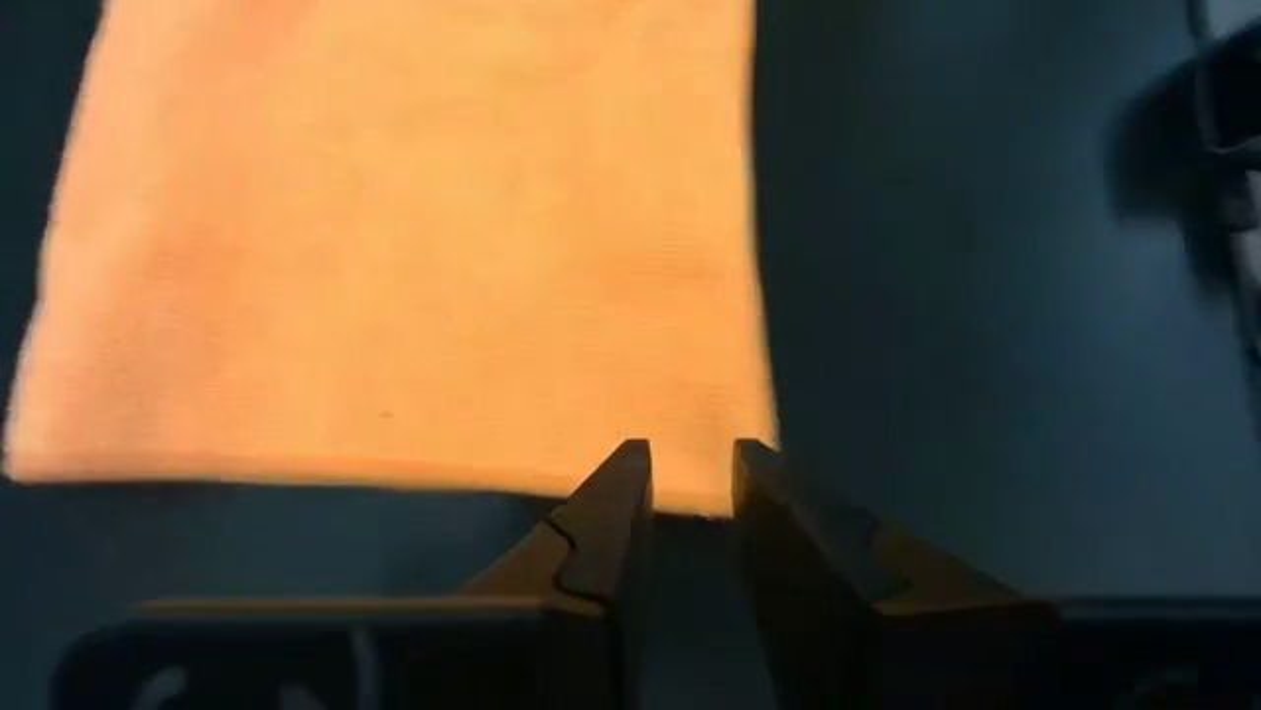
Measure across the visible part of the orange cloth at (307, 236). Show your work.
Actual size ≈ 20.5 cm
Opposite edges: (50, 224), (752, 258)
Apparent size = √((752 - 50)² + (258 - 224)²) = 703 px
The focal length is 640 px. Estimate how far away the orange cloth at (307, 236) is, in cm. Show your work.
Distance from the camera = focal length · actual size / apparent size = 640 · 20.5 / 703 = 18.7 cm
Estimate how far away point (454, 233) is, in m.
0.19
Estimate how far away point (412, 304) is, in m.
0.19
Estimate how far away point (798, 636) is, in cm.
7.6
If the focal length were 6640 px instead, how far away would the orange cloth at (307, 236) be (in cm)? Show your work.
Distance from the camera = focal length · actual size / apparent size = 6640 · 20.5 / 703 = 193.6 cm
